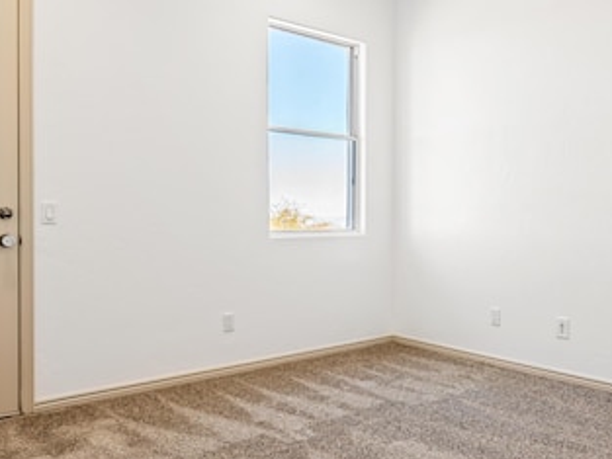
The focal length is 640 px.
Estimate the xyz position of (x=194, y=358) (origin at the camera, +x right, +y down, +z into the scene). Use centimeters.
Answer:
(-68, 81, 408)

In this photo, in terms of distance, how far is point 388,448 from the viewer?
285 cm

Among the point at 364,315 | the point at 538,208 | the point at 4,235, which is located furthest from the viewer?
the point at 364,315

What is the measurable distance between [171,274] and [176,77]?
3.95ft

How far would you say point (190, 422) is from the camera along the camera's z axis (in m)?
3.28

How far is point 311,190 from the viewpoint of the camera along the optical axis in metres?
4.78

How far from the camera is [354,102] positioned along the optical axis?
501cm

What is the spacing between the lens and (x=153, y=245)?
391cm

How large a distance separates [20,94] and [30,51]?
0.23 metres

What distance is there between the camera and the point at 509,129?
13.8ft

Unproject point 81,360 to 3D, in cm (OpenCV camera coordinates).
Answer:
(-122, 72, 366)

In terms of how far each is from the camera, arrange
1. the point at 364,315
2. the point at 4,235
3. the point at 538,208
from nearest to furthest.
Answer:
the point at 4,235, the point at 538,208, the point at 364,315

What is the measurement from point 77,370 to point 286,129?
2069 mm

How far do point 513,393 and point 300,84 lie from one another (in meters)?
2.60

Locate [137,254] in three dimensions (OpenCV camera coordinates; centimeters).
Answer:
(-97, 15, 386)

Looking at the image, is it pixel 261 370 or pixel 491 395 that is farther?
pixel 261 370

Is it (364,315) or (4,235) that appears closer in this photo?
(4,235)

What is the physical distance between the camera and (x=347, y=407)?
11.4 ft

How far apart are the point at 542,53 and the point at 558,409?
7.34ft

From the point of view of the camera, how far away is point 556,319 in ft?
12.9

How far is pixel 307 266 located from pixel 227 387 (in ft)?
3.63

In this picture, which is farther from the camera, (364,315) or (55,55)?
(364,315)

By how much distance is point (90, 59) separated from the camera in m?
3.67
